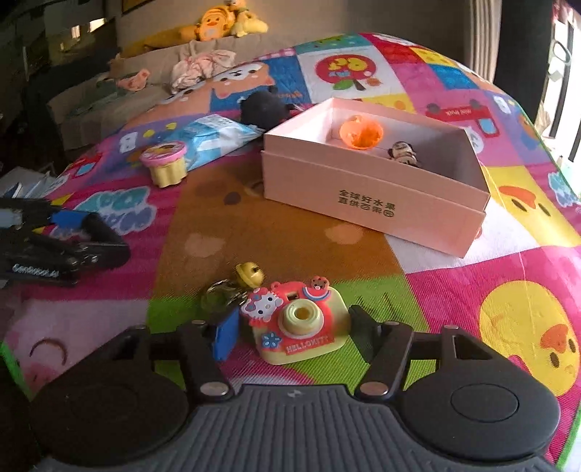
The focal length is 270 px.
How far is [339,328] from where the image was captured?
12.2cm

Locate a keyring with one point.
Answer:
(248,272)

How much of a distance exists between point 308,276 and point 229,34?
1671mm

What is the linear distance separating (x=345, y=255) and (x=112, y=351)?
17.8cm

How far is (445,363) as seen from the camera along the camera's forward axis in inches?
2.48

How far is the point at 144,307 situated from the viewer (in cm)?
17.3

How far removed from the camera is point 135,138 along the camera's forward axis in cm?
41.4

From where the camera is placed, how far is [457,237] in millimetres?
199

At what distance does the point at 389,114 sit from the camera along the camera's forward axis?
33.2 cm

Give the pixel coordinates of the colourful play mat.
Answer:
(276,225)

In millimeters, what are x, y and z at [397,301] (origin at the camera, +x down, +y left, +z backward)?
(40, -74, -181)

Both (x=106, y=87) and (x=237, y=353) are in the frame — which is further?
(x=106, y=87)

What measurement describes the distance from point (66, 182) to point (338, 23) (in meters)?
1.427

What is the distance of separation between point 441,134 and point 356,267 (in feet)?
0.832

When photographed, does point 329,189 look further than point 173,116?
No

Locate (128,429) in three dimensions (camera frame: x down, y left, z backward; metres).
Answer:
(0.037, 0.033, -0.037)

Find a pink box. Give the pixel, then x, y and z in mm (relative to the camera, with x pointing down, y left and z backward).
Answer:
(374, 203), at (-35, -67, -217)

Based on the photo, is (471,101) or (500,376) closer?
(500,376)

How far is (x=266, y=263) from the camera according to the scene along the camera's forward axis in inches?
8.18

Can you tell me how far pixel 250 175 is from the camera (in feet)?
1.007
